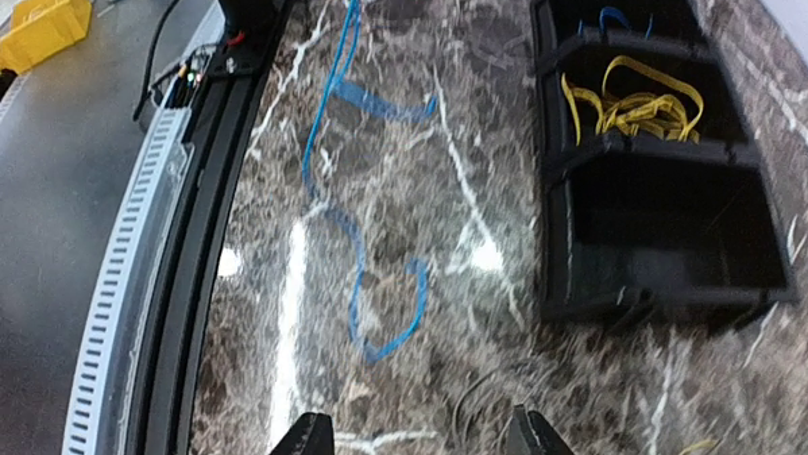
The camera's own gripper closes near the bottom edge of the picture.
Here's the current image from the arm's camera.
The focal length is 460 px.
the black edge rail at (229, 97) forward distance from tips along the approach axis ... 39.9 cm.
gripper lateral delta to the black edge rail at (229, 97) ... Left 20.4 cm.
